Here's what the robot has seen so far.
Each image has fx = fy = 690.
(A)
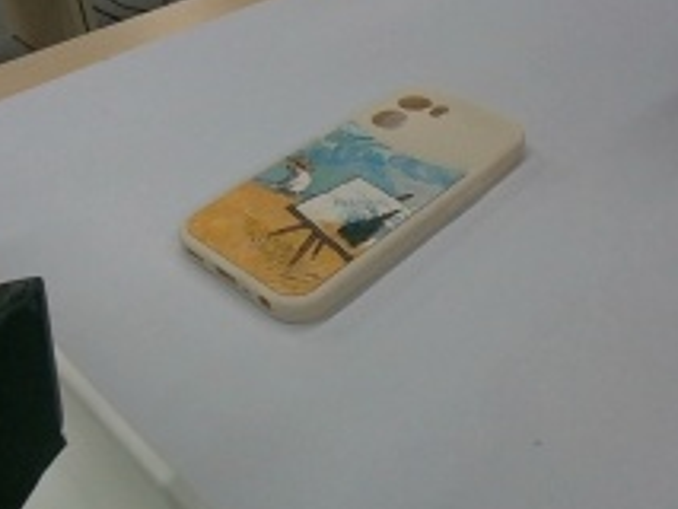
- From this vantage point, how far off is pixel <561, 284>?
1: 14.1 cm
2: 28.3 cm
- 2: 28.3 cm
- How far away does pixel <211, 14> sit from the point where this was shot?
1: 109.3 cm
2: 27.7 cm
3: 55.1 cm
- 3: 55.1 cm
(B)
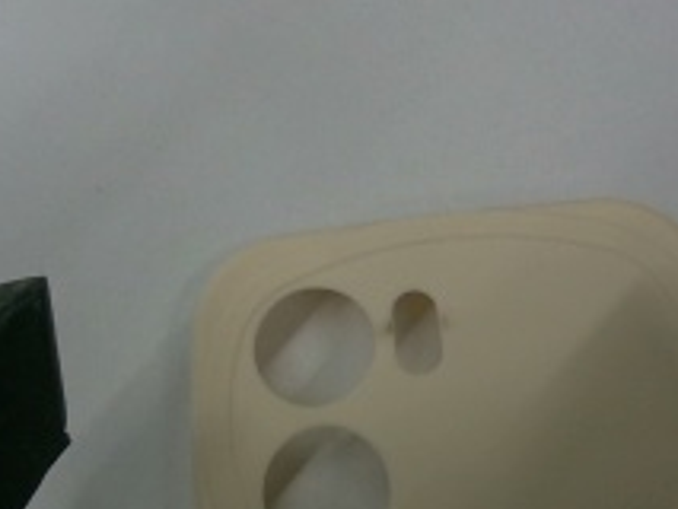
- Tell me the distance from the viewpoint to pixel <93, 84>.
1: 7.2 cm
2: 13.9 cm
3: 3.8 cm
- 2: 13.9 cm
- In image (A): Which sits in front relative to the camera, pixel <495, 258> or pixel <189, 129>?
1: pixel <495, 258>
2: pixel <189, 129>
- 1: pixel <495, 258>
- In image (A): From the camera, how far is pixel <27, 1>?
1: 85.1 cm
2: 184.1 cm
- 2: 184.1 cm
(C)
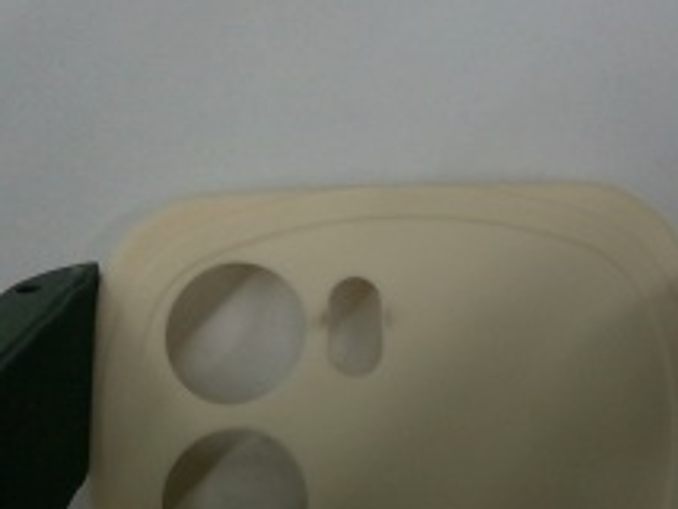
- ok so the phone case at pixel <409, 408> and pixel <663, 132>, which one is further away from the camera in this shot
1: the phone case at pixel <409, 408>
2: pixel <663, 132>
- 2: pixel <663, 132>
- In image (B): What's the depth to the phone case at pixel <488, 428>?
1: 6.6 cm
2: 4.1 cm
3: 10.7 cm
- 3: 10.7 cm
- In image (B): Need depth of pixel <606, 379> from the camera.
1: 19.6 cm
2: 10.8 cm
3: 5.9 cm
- 2: 10.8 cm
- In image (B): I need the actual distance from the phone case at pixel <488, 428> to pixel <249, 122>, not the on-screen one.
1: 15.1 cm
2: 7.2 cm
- 2: 7.2 cm
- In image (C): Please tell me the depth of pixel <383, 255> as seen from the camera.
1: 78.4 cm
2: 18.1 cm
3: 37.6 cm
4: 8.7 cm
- 4: 8.7 cm
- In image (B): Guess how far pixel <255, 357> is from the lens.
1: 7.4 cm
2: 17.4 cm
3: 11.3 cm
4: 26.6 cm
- 3: 11.3 cm
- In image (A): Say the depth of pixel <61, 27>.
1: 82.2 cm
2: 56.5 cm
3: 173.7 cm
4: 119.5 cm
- 3: 173.7 cm
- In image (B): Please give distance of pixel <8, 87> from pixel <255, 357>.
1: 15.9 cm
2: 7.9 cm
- 2: 7.9 cm
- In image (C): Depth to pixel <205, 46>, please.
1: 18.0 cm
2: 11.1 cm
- 2: 11.1 cm
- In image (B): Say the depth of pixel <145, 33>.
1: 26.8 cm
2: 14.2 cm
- 2: 14.2 cm
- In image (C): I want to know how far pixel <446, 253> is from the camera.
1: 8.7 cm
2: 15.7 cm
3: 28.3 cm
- 1: 8.7 cm
